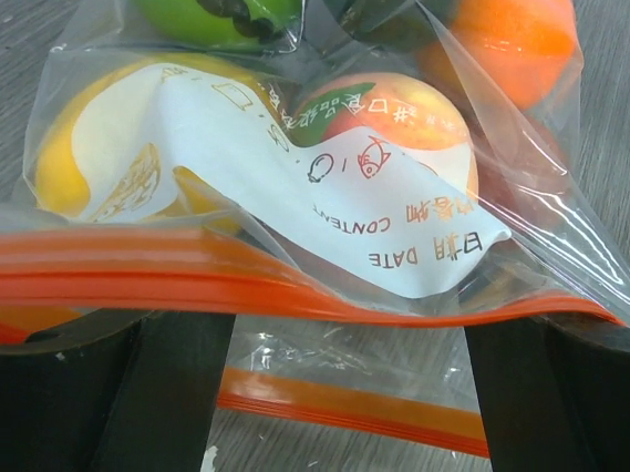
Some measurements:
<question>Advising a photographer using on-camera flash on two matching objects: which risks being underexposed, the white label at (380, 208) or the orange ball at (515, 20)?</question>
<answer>the orange ball</answer>
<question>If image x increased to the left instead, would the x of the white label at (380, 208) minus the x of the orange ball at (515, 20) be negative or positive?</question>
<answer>positive</answer>
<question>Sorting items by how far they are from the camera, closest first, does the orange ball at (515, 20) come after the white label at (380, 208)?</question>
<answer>yes</answer>
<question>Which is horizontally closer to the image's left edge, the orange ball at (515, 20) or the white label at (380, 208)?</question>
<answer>the white label</answer>
